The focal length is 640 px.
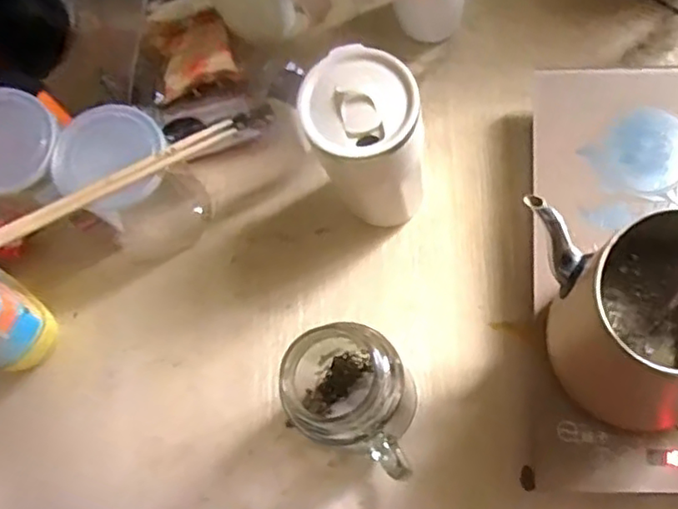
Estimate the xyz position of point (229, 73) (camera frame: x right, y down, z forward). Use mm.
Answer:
(-93, -163, 680)

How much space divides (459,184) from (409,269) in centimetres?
9.3

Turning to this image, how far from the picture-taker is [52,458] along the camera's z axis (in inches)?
23.54

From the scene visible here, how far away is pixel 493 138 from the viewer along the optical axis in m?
0.609

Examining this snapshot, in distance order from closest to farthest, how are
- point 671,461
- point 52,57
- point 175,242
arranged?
point 671,461 < point 175,242 < point 52,57

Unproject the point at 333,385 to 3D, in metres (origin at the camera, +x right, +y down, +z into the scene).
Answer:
(-0.002, 0.113, 0.541)

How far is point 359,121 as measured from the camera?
0.488 meters

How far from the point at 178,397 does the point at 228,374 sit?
0.158 ft

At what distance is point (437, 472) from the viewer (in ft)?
1.686

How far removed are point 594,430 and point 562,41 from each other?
1.241 feet

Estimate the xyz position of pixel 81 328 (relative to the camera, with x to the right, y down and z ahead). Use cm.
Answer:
(-22.3, 7.3, 63.4)

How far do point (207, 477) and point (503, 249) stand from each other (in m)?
0.324

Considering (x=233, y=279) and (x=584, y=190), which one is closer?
(x=584, y=190)

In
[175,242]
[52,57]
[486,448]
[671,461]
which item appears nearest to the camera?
[671,461]

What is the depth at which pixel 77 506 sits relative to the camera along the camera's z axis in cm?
57.6

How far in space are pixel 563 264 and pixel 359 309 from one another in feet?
0.690

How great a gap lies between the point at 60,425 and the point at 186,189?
237 mm

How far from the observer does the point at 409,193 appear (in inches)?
21.84

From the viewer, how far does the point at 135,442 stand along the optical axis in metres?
0.586

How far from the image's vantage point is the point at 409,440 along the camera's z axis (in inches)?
20.76

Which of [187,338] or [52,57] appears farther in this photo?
[52,57]

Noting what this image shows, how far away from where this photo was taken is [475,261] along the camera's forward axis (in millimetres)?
569
